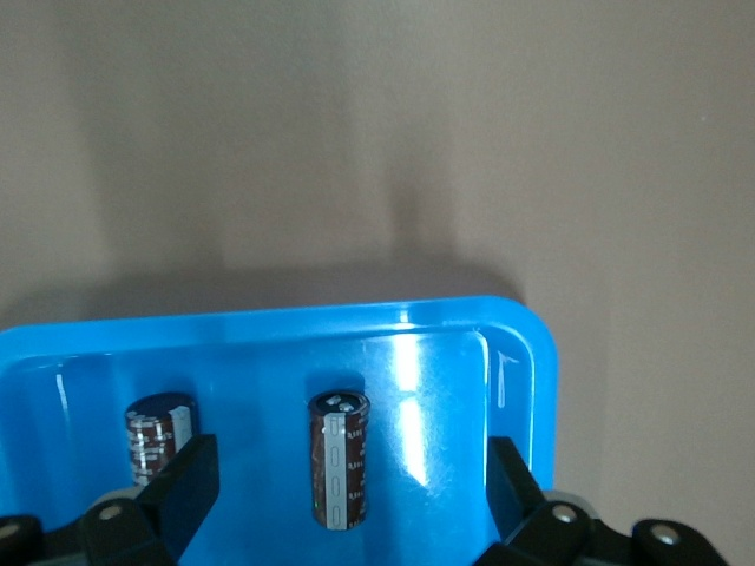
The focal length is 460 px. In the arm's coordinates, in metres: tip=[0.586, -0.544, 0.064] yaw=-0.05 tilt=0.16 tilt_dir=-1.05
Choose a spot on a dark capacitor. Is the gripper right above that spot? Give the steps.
Dark capacitor: at (340, 460)
Where the gripper would land: (349, 384)
Gap right in the image ≈ -0.006 m
Gap up in the image ≈ -0.027 m
Image right, in the arm's axes = (cos(yaw), sin(yaw)) = (cos(-0.05), sin(-0.05)) = (0.999, -0.050)
Image up, in the arm's axes = (-sin(yaw), cos(yaw)) = (0.050, 0.999)
Move = gap right * image right + gap up * image up = -0.006 * (0.999, -0.050) + (-0.027) * (0.050, 0.999) = (-0.007, -0.027) m
Goal = tip + move = (0.586, -0.544) + (-0.007, -0.027) = (0.579, -0.571) m
Length of the move = sqrt((-0.007)^2 + (-0.027)^2) = 0.028 m
Lined up (within 0.02 m)? 0.028 >= 0.02, so no
